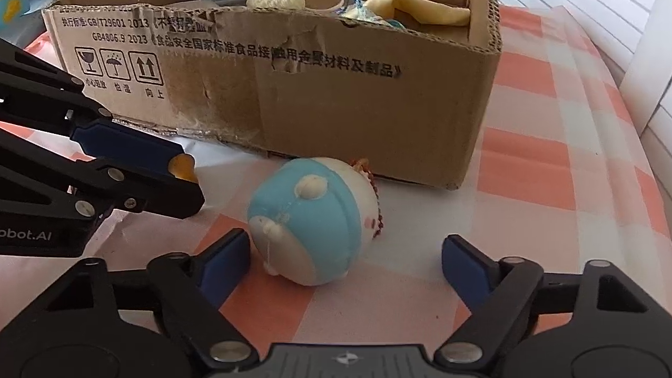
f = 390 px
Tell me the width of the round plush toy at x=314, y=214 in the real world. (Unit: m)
That'd be about 0.045 m.
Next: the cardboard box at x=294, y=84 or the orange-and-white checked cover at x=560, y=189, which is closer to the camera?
The cardboard box is in front.
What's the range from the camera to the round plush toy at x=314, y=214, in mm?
Roughly 124 mm.
